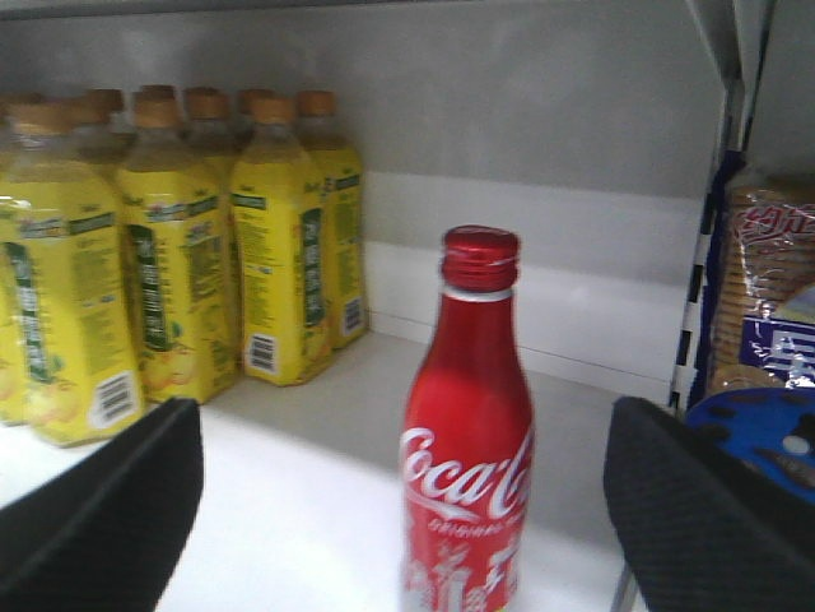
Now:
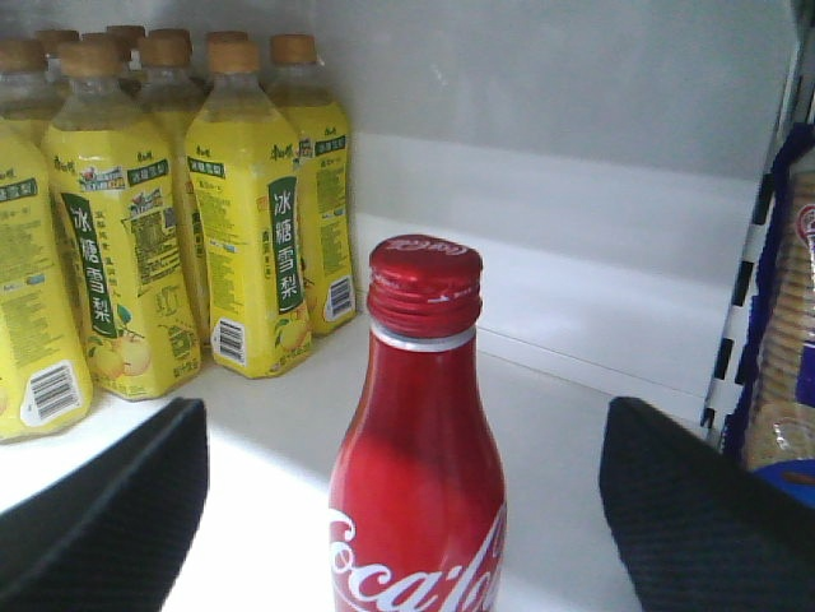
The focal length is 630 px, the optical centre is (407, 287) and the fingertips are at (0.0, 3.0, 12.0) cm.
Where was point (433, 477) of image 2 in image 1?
[489, 394]
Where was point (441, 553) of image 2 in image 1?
[495, 450]
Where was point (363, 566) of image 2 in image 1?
[439, 464]
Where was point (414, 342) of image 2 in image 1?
[475, 295]
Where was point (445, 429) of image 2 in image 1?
[495, 359]
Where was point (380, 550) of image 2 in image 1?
[452, 449]
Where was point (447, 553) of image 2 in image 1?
[499, 450]
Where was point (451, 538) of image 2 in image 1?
[502, 439]
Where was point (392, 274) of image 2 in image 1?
[461, 248]
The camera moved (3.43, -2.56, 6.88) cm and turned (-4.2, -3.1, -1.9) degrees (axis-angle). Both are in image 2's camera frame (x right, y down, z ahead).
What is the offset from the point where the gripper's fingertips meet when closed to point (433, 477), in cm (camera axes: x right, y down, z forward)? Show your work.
Match in image 1: (489, 394)
Lens distortion: small
Without the rotation = (489, 394) rotated by (4.2, 3.1, 1.9) degrees = (520, 351)
Shift in y = 351 − 477 = -126 px
Pixels from centre = 351 − 287 = 64 px
Depth = (focal length × move down − pixels from centre × move ahead) / shift = (630 × (-2.56) − 64 × 6.88) / (-126) = (-1612.8 − 440.32) / (-126) = -2053.12 / (-126) = 16.3 cm
Right of the camera = (x − centre x) × depth / focal length = (433 − 407) × 16.3 / 630 = 0.7 cm
Down from the camera = (y − centre y) × depth / focal length = (477 − 287) × 16.3 / 630 = 4.9 cm
Offset = (right, down, depth) − fingertips = (0.7, 4.9, 16.3) − (0.0, 3.0, 12.0) = (0.7, 1.9, 4.3) cm
If I closed now, would that point be between the fingertips? no
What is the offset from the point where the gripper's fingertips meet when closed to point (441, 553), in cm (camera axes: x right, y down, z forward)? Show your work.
Match in image 1: (495, 450)
Lens distortion: small
Without the rotation = (495, 450) rotated by (4.2, 3.1, 1.9) degrees = (524, 406)
Shift in y = 406 − 553 = -147 px
Pixels from centre = 406 − 287 = 119 px
Depth = (focal length × move down − pixels from centre × move ahead) / shift = (630 × (-2.56) − 119 × 6.88) / (-147) = (-1612.8 − 818.72) / (-147) = -2431.52 / (-147) = 16.5 cm
Right of the camera = (x − centre x) × depth / focal length = (441 − 407) × 16.5 / 630 = 0.9 cm
Down from the camera = (y − centre y) × depth / focal length = (553 − 287) × 16.5 / 630 = 7.0 cm
Offset = (right, down, depth) − fingertips = (0.9, 7.0, 16.5) − (0.0, 3.0, 12.0) = (0.9, 4.0, 4.5) cm
If I closed now, would that point be between the fingertips? no
